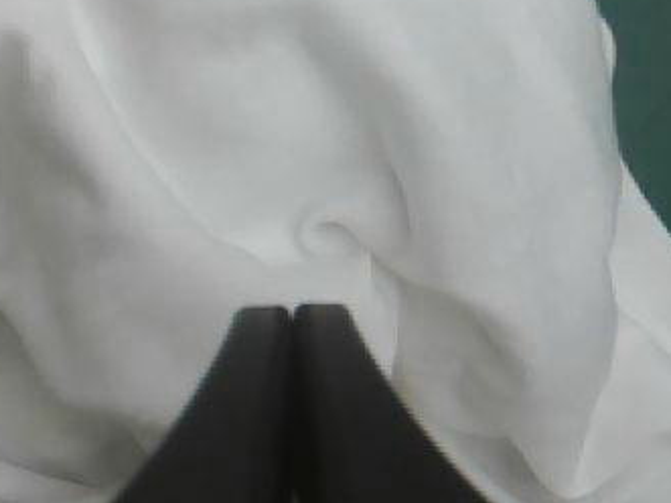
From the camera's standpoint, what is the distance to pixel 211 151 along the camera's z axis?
0.583 ft

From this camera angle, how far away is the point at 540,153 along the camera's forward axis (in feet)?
0.622

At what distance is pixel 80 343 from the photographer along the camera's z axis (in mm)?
187

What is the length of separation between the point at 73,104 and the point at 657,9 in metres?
0.138

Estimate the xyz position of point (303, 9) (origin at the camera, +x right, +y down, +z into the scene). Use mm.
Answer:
(-6, -42, 171)

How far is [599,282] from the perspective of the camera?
0.201 m

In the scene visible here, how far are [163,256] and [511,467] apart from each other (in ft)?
0.309

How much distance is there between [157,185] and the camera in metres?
0.175

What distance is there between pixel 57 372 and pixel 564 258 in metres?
0.098

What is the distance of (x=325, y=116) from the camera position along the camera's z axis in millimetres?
180

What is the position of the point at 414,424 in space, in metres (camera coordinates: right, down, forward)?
(0.007, 0.015, 0.093)

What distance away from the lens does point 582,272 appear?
0.649ft

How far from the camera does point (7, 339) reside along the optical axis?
0.729 ft

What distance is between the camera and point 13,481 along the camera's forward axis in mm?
231

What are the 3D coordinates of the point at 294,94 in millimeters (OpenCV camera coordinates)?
(-7, -28, 177)

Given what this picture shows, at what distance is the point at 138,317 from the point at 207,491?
103 millimetres

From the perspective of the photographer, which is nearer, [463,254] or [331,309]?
[331,309]

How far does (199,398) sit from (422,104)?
3.75 inches
